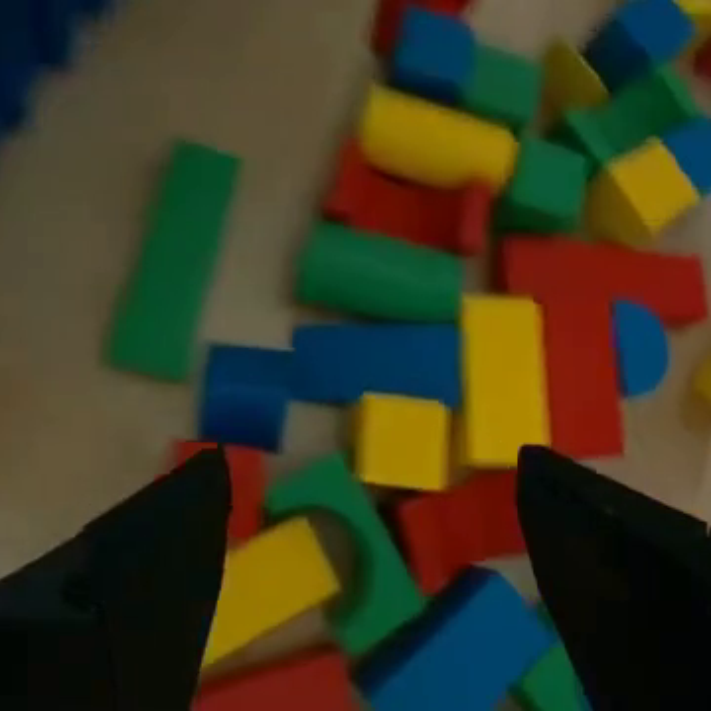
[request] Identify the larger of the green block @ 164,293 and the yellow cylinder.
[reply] The green block is physically larger.
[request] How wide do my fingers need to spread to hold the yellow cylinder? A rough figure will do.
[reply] Best guess: 0.03 m.
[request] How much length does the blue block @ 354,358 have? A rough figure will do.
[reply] About 0.06 m, I think.
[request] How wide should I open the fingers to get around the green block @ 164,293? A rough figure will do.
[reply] I'd estimate 0.03 m.
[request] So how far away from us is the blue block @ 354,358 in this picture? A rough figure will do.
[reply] Depth: 0.25 m.
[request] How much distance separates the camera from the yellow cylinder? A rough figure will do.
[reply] Roughly 0.25 m from the viewpoint.
